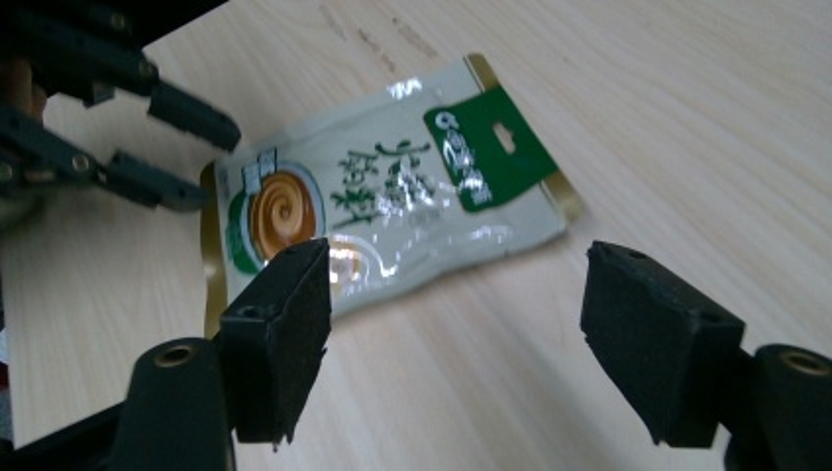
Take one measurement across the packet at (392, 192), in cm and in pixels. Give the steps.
Real size ≈ 18.6 cm
Edges: (206, 264), (535, 138)
Size in pixels = √((535 - 206)² + (264 - 138)²) = 352 px
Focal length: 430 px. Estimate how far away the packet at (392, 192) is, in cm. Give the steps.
Depth = focal length × real size / size in pixels = 430 × 18.6 / 352 = 22.7 cm
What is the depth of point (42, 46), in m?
0.176
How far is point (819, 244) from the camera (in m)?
0.177
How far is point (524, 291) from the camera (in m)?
0.191
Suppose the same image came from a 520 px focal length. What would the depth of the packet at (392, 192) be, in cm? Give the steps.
Depth = focal length × real size / size in pixels = 520 × 18.6 / 352 = 27.5 cm
